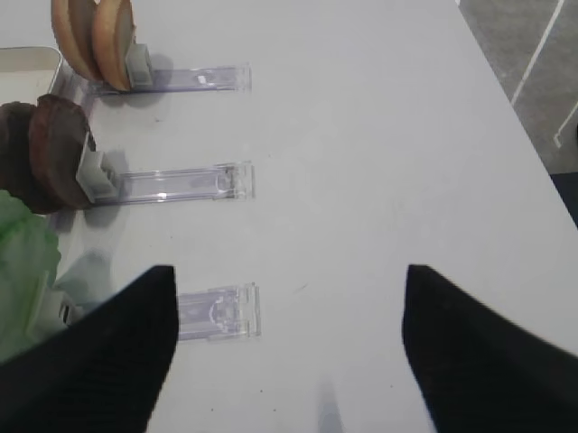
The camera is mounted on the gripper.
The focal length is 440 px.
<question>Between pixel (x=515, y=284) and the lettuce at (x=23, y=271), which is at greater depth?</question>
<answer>Pixel (x=515, y=284).</answer>
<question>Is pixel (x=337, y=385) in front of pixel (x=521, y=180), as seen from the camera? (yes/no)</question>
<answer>Yes.</answer>
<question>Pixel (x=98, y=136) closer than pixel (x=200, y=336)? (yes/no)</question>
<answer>No.</answer>
